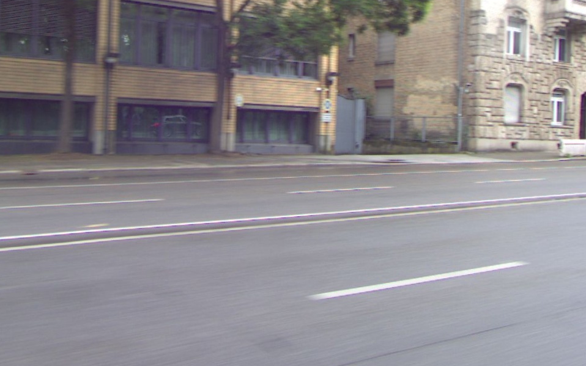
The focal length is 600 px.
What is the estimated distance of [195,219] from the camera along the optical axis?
8.09 meters

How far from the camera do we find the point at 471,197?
464 inches

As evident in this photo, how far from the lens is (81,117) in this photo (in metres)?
24.9

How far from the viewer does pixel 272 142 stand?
98.7ft

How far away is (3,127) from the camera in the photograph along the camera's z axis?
75.5 ft

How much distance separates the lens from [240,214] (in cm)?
886

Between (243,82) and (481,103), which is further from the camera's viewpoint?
(481,103)

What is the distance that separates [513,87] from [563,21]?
17.7 ft

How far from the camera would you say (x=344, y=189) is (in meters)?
12.9

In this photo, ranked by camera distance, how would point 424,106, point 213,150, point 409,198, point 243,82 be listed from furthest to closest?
point 424,106 → point 243,82 → point 213,150 → point 409,198

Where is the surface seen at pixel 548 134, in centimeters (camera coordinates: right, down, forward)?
(1385, -267, 3497)

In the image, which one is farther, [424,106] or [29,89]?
[424,106]

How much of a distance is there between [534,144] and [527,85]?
3.13 meters

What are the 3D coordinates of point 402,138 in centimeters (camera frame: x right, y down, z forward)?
(584, -239, 3371)

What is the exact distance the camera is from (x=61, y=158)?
58.6 feet

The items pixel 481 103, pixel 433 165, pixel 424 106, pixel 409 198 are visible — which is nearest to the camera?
pixel 409 198

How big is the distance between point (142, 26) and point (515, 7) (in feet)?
63.7

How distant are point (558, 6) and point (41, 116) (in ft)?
87.9

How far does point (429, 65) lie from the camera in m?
33.2

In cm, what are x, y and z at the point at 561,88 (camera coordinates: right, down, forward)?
(1491, -521, 3568)

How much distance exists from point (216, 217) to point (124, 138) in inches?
712

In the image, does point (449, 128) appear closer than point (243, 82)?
No

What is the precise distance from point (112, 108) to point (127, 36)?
3.26 metres
